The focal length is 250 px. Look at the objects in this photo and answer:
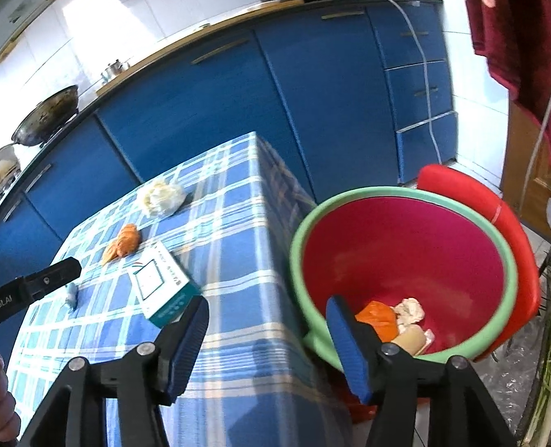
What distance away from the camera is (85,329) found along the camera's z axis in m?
0.217

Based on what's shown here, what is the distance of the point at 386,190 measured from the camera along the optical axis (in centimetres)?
31.9

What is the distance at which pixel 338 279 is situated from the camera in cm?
35.3

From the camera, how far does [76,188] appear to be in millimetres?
581

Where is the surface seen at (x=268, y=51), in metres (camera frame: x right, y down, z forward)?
(-0.015, -0.461, 0.562)

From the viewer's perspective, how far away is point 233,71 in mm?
569

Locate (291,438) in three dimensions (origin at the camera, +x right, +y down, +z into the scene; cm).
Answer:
(1.0, 11.8, 10.1)

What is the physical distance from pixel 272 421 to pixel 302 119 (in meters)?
0.731

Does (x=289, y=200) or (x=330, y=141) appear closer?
(x=289, y=200)

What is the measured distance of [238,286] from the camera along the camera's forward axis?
0.194 meters

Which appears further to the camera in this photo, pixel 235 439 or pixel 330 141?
pixel 330 141

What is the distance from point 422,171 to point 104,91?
71.2 cm

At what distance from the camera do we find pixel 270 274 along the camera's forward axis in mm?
195

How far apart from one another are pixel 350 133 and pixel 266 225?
0.664m

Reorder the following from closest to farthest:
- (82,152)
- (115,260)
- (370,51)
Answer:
(115,260) < (82,152) < (370,51)

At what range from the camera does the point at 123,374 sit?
5.7 cm

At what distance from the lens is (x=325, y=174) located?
836mm

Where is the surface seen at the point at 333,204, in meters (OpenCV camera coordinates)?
(0.072, -0.023, 0.308)

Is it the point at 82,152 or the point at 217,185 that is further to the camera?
the point at 82,152

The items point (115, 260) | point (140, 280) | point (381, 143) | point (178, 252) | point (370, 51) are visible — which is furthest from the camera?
point (381, 143)

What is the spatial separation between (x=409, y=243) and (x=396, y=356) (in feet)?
1.024

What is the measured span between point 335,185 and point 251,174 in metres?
0.607

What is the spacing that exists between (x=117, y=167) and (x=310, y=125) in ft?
1.902
